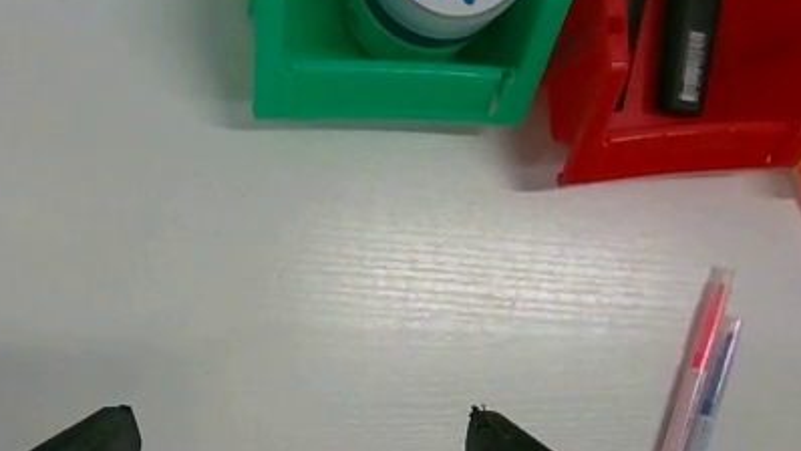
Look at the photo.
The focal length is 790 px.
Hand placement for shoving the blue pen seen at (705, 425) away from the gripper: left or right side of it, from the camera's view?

Left

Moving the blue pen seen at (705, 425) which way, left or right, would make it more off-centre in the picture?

Right

